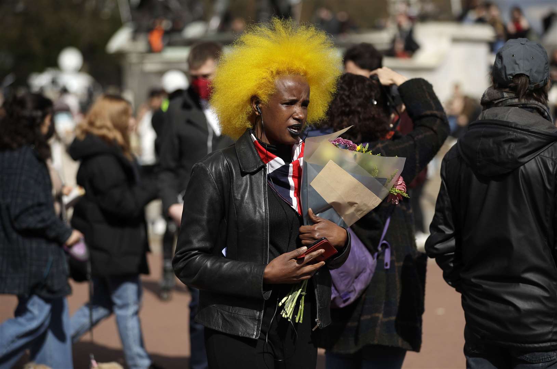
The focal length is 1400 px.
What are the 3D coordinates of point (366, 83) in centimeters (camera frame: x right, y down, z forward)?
(48, -55, 766)

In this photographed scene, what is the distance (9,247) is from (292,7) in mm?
29675

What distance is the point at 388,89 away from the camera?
794 cm

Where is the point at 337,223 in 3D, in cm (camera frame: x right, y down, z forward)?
(24, 16, 571)

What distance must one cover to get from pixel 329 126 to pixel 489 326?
200cm

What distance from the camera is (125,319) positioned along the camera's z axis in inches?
413

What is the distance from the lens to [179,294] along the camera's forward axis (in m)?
16.4

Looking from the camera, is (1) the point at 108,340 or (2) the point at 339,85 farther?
(1) the point at 108,340

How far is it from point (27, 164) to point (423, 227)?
11.8m

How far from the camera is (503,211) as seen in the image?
19.4 ft

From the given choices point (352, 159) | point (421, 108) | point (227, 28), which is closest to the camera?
point (352, 159)

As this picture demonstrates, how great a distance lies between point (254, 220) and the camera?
5.75m

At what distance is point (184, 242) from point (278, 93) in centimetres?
73

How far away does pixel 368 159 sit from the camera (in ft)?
18.3

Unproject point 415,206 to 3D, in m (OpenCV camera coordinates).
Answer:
(1.85, 0.29, 18.91)

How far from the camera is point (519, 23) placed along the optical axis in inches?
1163

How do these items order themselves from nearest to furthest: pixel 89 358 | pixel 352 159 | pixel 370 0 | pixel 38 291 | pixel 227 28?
1. pixel 352 159
2. pixel 38 291
3. pixel 89 358
4. pixel 227 28
5. pixel 370 0

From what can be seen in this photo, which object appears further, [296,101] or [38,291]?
[38,291]

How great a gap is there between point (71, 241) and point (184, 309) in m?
5.60

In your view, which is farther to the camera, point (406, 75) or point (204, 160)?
point (406, 75)

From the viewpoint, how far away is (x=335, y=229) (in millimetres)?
5590

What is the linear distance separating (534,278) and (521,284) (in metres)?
0.08

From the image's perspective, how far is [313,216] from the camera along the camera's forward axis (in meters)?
5.52
